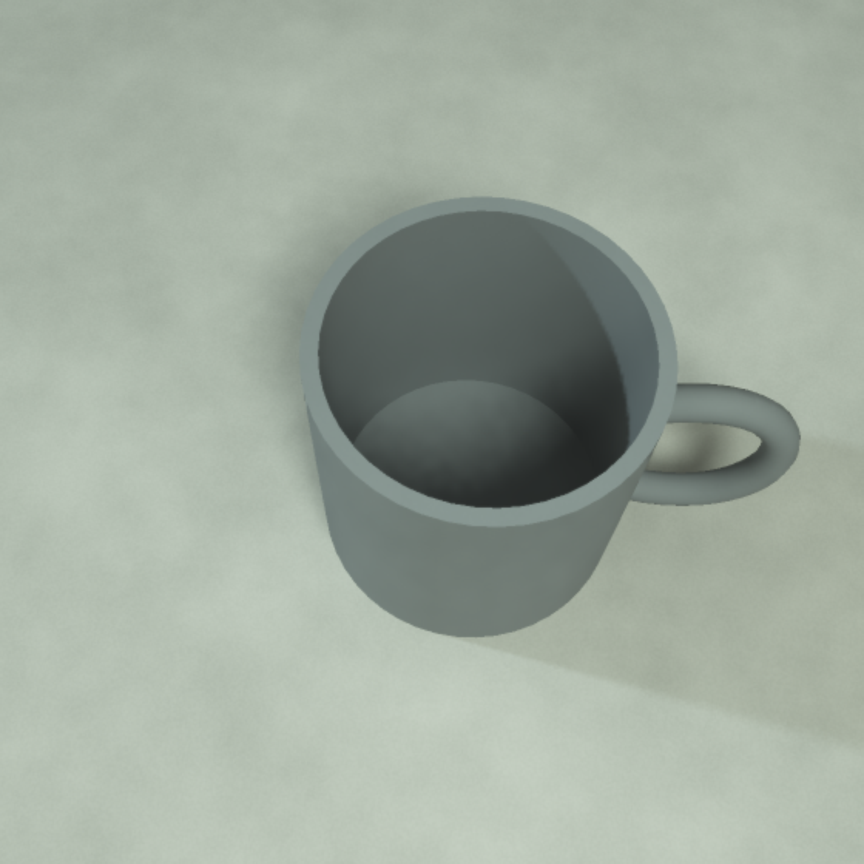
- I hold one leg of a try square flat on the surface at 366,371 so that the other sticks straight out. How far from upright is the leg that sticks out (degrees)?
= 90
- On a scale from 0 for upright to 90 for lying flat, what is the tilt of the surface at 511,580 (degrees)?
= 0
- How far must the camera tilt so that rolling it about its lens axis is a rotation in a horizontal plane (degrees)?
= 26
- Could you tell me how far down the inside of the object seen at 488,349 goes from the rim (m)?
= 0.09
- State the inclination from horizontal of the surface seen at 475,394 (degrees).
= 0
